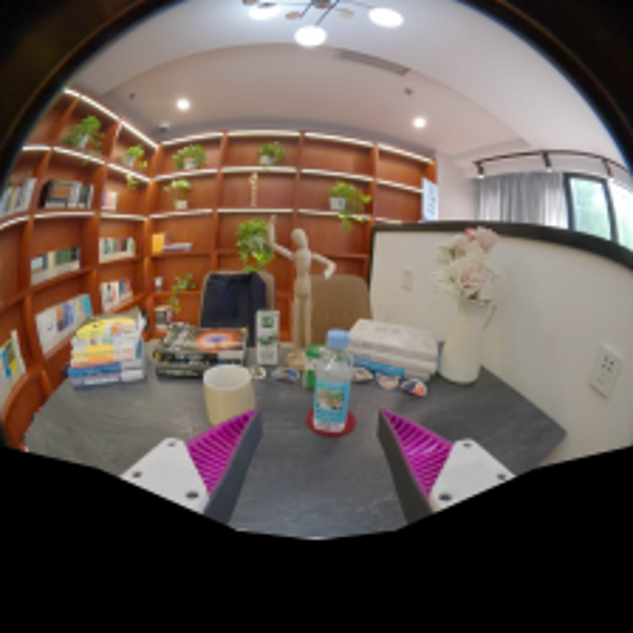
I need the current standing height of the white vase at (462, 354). about 19.8 centimetres
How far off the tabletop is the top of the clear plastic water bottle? about 16.8 centimetres
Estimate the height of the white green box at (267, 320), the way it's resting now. about 12.7 centimetres
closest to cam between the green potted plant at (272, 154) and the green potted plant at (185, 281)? the green potted plant at (272, 154)
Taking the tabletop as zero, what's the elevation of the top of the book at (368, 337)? about 8.0 centimetres
